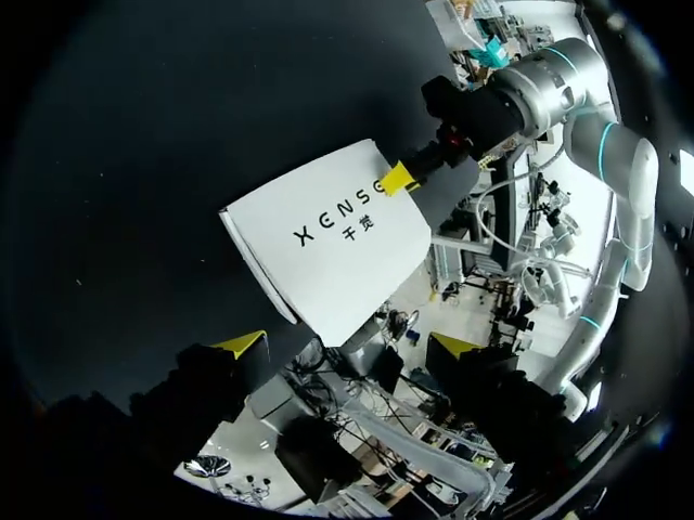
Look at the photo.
1. In this image, which is closer: pixel 171,142 or pixel 492,255?
Pixel 171,142.
2. Pixel 410,220 — depth? Give it in centimeters. Round it. Spell it out.
Twenty-six centimetres.
3. How far is the box seen at 337,232 to pixel 508,237? Give it in centimeters. Round it. Spell it out.
One hundred thirty-two centimetres.
4. camera to the box seen at 337,232 distance pls
Give it in centimeters. Round it. Spell it out.
Twenty-two centimetres.
